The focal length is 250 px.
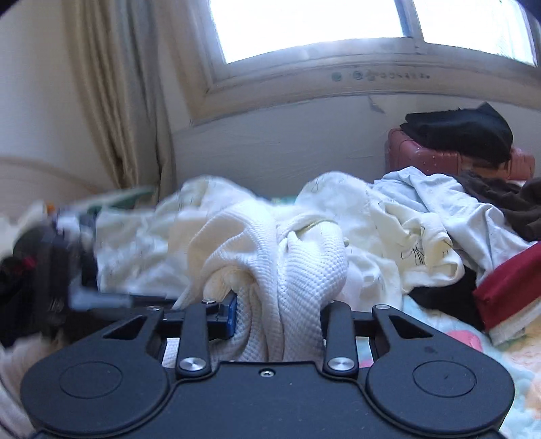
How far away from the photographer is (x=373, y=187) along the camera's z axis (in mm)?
425

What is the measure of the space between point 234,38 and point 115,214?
29.41 inches

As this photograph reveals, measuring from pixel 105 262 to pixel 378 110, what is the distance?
0.87m

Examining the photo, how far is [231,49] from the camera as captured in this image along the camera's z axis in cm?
74.1

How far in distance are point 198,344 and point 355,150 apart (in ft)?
2.79

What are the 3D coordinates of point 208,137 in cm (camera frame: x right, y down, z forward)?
(-22.8, -38.1, 92.2)

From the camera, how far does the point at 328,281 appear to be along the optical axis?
0.321 feet

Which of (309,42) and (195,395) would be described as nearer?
(195,395)

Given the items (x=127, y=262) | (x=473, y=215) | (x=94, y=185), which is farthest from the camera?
(x=94, y=185)

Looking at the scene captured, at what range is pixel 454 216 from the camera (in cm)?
26.2

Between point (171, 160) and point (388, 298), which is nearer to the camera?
point (388, 298)

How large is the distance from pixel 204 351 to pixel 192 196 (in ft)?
1.34

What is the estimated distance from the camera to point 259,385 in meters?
0.05

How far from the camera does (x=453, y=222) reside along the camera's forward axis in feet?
0.84

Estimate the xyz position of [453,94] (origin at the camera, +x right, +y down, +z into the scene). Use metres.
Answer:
(0.628, -0.472, 0.570)

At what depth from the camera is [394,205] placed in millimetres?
327

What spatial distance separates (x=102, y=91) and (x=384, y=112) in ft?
3.38

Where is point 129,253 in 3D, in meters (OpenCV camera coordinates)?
(-0.251, 0.035, 0.412)

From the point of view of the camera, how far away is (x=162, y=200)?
1.08 metres

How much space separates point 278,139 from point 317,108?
17.9cm

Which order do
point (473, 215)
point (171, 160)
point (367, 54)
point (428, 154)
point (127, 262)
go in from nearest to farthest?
1. point (473, 215)
2. point (127, 262)
3. point (428, 154)
4. point (367, 54)
5. point (171, 160)

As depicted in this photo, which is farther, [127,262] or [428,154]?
[428,154]

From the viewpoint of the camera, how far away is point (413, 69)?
58.0 cm
